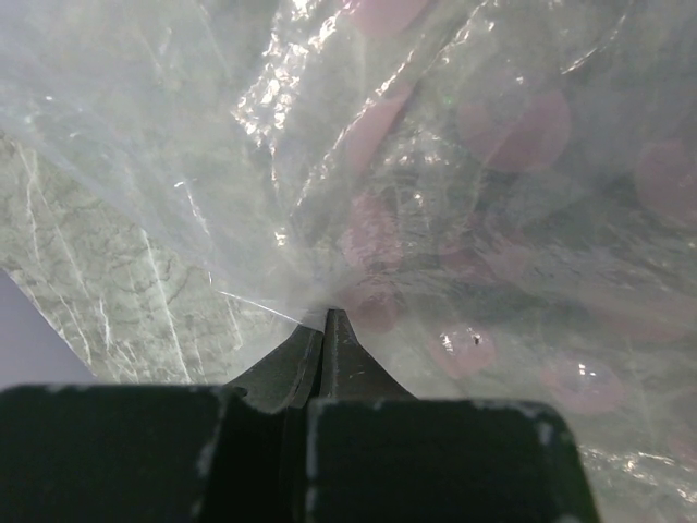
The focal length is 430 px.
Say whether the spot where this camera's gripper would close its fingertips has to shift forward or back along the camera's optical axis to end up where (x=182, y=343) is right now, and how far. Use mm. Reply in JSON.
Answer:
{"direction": "forward", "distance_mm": 61}

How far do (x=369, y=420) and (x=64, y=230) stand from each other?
0.677 ft

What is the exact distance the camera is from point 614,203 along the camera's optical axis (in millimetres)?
107

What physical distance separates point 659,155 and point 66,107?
0.183 meters

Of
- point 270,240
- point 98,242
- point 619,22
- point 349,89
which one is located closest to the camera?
point 619,22

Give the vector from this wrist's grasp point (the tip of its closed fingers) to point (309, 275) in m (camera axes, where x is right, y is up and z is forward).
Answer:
(-0.007, 0.014, 0.004)

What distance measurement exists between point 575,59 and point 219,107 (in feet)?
0.317

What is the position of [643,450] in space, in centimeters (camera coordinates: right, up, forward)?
(10.3, -6.5, 14.7)

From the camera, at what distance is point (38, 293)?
0.231 meters

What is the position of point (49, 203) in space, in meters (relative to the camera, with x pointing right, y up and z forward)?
(-0.130, 0.027, 0.184)

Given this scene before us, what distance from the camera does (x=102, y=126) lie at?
5.89 inches

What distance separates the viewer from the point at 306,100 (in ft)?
0.390

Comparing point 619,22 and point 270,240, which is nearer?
point 619,22

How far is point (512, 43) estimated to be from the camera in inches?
3.76

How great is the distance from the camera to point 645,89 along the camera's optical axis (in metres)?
0.092

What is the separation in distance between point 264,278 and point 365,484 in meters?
0.139

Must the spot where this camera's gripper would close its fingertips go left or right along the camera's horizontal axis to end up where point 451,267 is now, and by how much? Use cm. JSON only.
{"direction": "right", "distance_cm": 3.8}

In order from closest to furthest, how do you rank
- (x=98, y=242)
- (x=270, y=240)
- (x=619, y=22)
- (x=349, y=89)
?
(x=619, y=22) → (x=349, y=89) → (x=270, y=240) → (x=98, y=242)

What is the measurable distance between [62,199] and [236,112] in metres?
0.103

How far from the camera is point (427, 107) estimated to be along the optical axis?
109mm

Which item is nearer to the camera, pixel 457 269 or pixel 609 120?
pixel 609 120

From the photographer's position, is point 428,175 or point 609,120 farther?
point 428,175

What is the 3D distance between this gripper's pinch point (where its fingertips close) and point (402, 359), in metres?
0.036

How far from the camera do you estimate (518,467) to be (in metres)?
0.030

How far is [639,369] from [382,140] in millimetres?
106

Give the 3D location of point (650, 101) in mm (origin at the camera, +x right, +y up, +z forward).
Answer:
(67, 36, 93)

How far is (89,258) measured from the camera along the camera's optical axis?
0.197 meters
